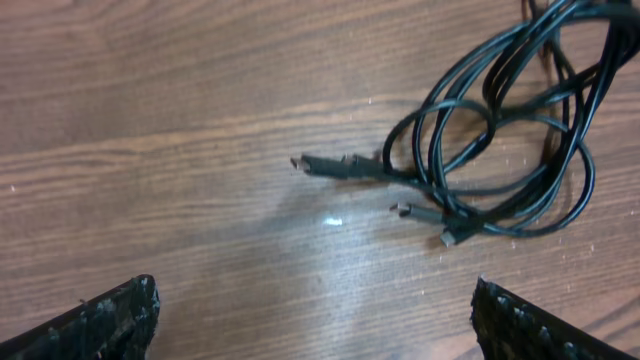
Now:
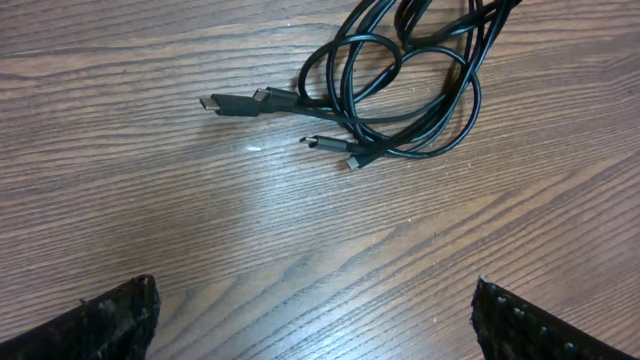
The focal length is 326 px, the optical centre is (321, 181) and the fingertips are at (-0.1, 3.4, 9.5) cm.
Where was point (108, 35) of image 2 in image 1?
[206, 116]
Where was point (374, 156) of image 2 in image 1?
[471, 232]
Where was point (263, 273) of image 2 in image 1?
out of view
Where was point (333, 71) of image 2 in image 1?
[419, 140]
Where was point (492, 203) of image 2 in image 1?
[636, 299]
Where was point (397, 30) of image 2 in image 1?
[486, 100]
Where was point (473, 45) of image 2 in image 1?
[572, 114]
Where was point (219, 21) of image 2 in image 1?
[304, 101]
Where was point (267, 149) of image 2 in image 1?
[349, 223]
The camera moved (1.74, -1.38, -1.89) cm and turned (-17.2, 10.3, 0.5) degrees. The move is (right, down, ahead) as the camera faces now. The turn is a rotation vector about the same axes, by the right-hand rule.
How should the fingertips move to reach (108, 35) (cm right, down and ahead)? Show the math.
Match in image 1: (206, 116)
Lens distortion: small
Without the rotation = (206, 116) rotated by (17.2, -10.3, -0.5) degrees = (114, -7)
Shift in y = -7 − 35 = -42 px
Pixels from centre = -7 − 181 = -188 px
Depth = (focal length × move down − pixels from centre × move ahead) ÷ shift = (326 × (-1.38) − (-188) × (-1.89)) ÷ (-42) = (-449.88 − 355.32) ÷ (-42) = -805.2 ÷ (-42) = 19.2 cm
Right of the camera ≈ -12.7 cm
Down from the camera ≈ -8.7 cm
Offset = (right, down, depth) − fingertips = (-12.7, -8.7, 19.2) − (-0.1, 3.4, 9.5) = (-12.6, -12.1, 9.7) cm
Would closing now pinch that exact spot? no
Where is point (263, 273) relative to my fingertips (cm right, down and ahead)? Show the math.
Match in image 1: out of view, so can't triangulate
Estimated depth ≈ 22.5 cm
Right of the camera = (x − centre x) × depth ÷ focal length = (263 − 321) × 22.5 ÷ 326 = -4.0 cm
Down from the camera = (y − centre y) × depth ÷ focal length = (273 − 181) × 22.5 ÷ 326 = 6.3 cm
Offset = (right, down, depth) − fingertips = (-4.0, 6.3, 22.5) − (-0.1, 3.4, 9.5) = (-3.9, 2.9, 13.0) cm
Would closing now pinch that exact spot? no
